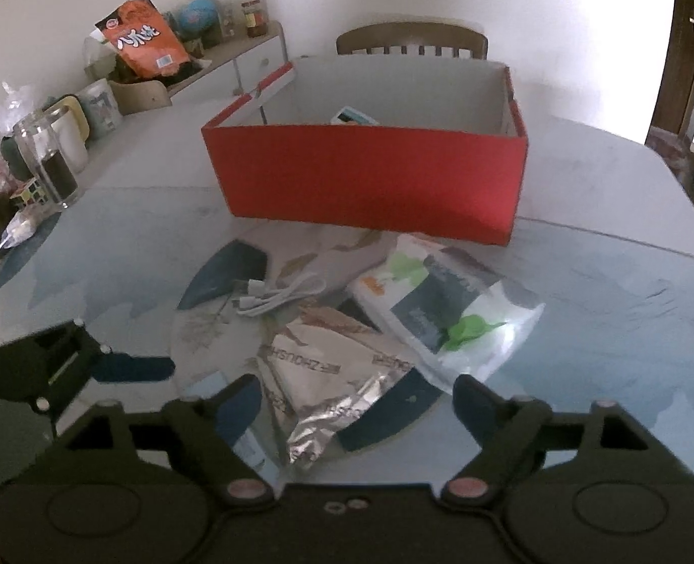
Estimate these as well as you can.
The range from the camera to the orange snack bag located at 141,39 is 63.3 centimetres.
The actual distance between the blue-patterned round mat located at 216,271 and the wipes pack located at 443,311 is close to 20.9 centimetres.
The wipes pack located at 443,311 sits 23.4 centimetres from the camera.
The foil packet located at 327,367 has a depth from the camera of 21.3 centimetres.
